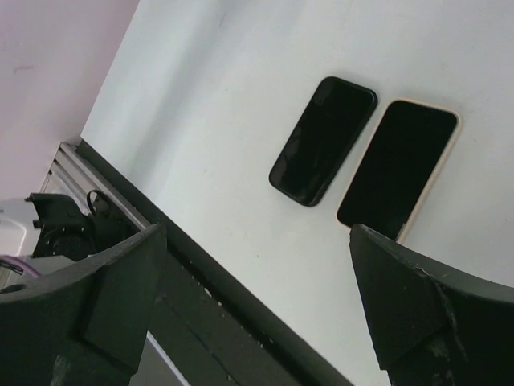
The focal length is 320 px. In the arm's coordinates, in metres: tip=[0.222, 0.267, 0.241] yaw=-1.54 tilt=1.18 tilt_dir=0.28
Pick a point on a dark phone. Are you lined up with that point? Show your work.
Dark phone: at (338, 112)
Spot straight below the gripper: (369, 250)
Offset right in the picture ≈ -0.018 m
Offset up in the picture ≈ 0.159 m
Picture right, in the arm's axes = (cos(yaw), sin(yaw)) = (cos(-1.54), sin(-1.54)) = (0.031, -1.000)
Picture up, in the arm's axes = (-sin(yaw), cos(yaw)) = (1.000, 0.031)
Move = offset right × picture right + offset up × picture up = -0.018 × (0.031, -1.000) + 0.159 × (1.000, 0.031) = (0.158, 0.023) m
Goal = tip + move = (0.222, 0.267) + (0.158, 0.023) = (0.380, 0.290) m
Length of the move = √(0.158² + 0.023²) = 0.160 m
Lined up (within 0.02 m)? 0.160 ≥ 0.02, so no
